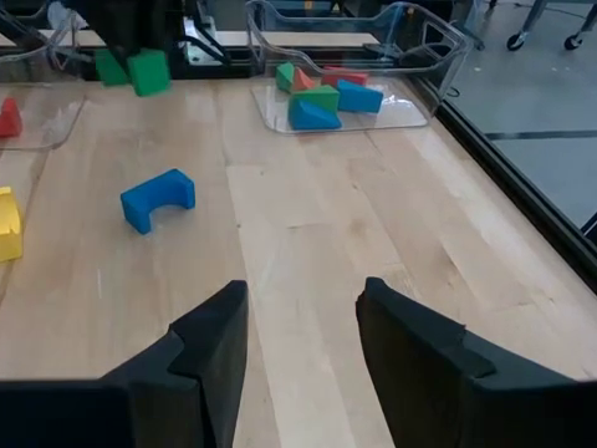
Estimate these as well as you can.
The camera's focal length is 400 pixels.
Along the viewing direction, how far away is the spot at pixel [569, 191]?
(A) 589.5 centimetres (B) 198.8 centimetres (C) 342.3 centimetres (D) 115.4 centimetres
B

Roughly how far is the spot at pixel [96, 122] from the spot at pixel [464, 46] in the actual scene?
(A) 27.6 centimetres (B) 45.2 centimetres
B

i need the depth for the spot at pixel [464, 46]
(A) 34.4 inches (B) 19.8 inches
B

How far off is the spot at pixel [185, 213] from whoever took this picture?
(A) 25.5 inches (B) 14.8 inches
B

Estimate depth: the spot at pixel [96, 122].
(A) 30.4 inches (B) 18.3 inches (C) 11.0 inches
B

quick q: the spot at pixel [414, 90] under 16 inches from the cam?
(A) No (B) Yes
A

